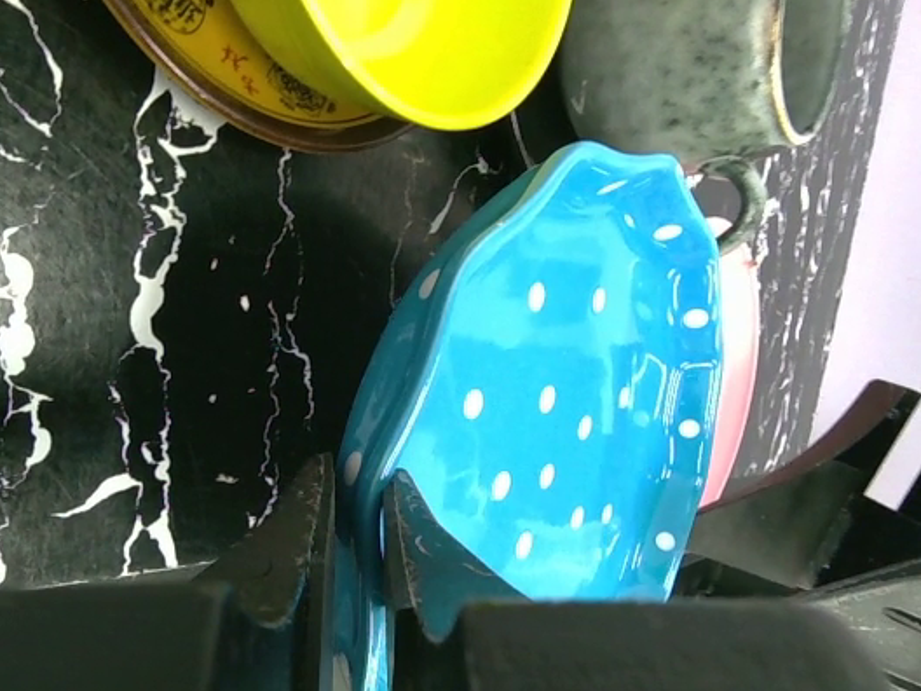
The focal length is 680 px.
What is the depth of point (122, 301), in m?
0.177
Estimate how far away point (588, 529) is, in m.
0.247
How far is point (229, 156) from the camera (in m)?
0.191
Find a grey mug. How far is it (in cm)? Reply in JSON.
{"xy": [705, 65], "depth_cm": 22.3}
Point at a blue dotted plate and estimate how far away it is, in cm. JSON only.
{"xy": [541, 379], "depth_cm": 19.8}
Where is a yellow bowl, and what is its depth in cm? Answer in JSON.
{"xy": [440, 47], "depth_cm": 20.1}
